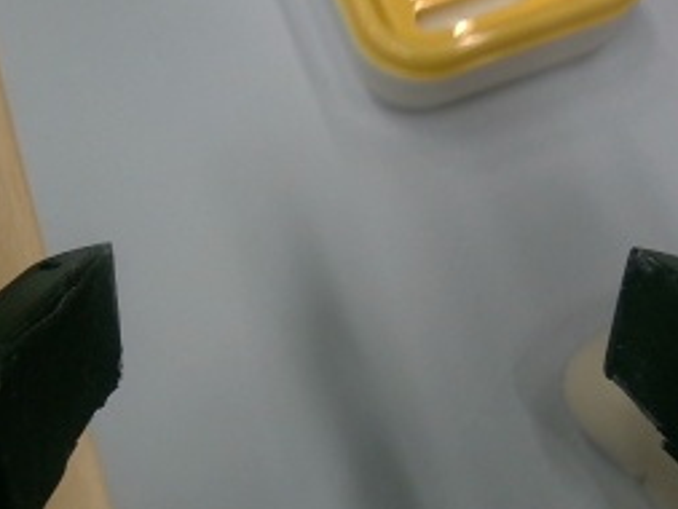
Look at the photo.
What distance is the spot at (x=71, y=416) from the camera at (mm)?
71 millimetres, roughly.
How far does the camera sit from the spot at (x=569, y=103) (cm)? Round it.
Estimated at 20 centimetres.
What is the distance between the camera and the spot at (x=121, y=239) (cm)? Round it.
Roughly 20 centimetres from the viewpoint.
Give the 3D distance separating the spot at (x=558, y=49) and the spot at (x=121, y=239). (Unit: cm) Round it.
Around 15 centimetres, point to point.
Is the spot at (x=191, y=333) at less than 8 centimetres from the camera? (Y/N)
N.
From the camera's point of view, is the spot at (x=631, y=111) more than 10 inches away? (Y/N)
N.
